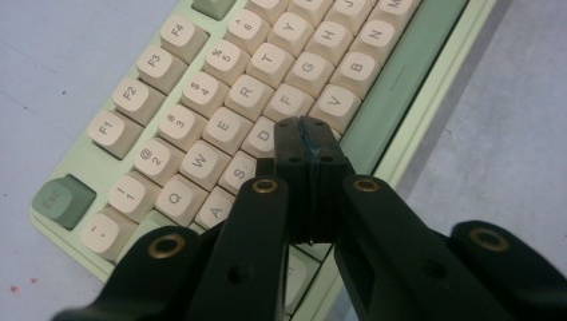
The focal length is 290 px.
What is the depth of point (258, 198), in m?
0.073
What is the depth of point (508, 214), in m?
0.129
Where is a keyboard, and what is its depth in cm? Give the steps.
Location: (201, 100)
Opposite edges: (55, 169), (479, 30)
Size in the image = √((479 − 55)² + (169 − 30)²) = 446 px
Real size ≈ 21.2 cm
Depth = focal length × real size ÷ size in the image = 290 × 21.2 ÷ 446 = 13.8 cm
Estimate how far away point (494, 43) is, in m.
0.151
